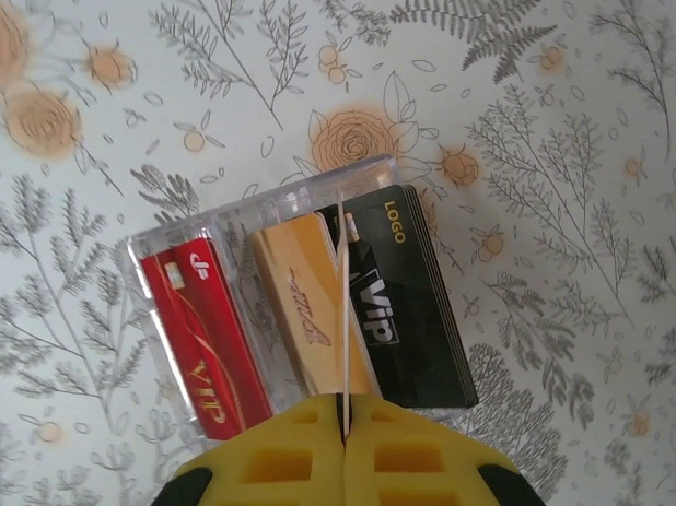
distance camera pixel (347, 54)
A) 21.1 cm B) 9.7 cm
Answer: A
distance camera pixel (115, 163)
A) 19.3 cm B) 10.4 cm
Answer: A
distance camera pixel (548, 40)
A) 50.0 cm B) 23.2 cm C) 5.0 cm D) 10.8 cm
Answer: B
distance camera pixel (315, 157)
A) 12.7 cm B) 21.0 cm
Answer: B
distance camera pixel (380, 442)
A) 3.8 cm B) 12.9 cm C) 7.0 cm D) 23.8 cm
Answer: C
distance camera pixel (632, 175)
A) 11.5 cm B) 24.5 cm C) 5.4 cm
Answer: B
